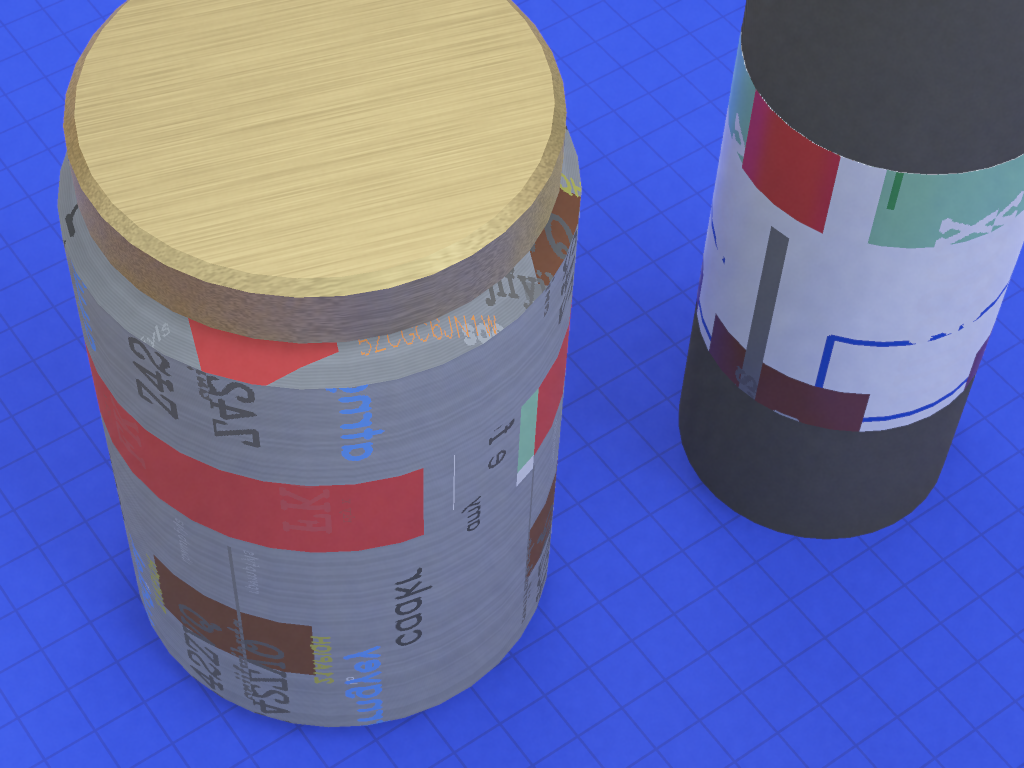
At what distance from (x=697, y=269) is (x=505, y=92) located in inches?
6.54

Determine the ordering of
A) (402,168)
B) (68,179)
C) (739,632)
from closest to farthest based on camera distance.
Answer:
(402,168), (68,179), (739,632)

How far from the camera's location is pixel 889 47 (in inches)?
12.96

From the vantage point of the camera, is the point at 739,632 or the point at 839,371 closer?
the point at 839,371

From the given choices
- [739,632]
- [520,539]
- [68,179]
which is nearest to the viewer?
[68,179]

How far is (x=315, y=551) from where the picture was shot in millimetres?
351

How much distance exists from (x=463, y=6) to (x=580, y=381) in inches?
5.61

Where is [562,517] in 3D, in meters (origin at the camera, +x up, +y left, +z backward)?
(-0.029, -0.011, -0.441)

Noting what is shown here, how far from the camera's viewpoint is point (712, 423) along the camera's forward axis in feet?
1.414

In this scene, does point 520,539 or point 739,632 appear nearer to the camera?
point 520,539

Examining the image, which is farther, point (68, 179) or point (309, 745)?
point (309, 745)

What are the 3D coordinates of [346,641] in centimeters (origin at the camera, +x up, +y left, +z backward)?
(-4.7, 3.0, -37.7)

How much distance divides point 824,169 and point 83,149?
0.126 m

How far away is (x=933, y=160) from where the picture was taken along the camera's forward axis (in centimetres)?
34.5

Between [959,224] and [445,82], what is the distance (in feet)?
0.319

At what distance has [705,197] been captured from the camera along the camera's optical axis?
49.8cm

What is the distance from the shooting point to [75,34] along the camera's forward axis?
52.5 cm

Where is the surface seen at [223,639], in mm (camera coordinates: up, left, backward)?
(-48, 54, -385)

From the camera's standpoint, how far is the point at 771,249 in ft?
1.242

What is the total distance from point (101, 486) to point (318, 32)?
14.7cm

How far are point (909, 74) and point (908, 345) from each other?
0.233 ft

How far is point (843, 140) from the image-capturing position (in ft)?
1.139

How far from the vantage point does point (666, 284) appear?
481 millimetres
